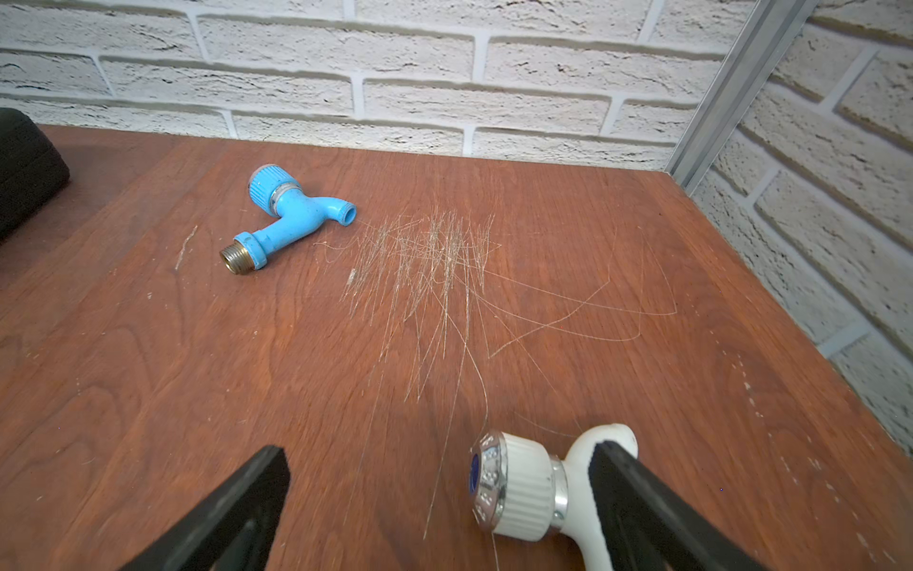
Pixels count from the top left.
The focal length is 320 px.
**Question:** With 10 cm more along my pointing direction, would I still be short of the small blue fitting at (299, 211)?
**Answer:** yes

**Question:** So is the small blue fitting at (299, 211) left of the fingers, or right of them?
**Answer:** left

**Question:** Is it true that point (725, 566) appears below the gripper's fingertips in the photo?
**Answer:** yes

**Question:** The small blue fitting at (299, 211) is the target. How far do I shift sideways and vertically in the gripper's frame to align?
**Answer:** left by 11.6 cm; up by 2.1 cm

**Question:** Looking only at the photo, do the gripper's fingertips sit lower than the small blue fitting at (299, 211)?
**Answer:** yes

